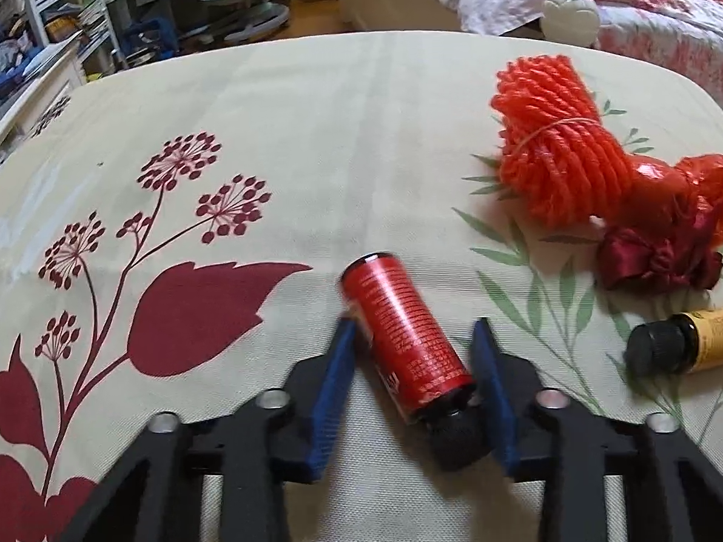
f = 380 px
- What's the range from the camera to the small amber bottle at pixel x=702, y=339?
- 9.9 cm
- The red bottle at pixel x=425, y=377 — how wide is it in reality?
- 2.2 cm
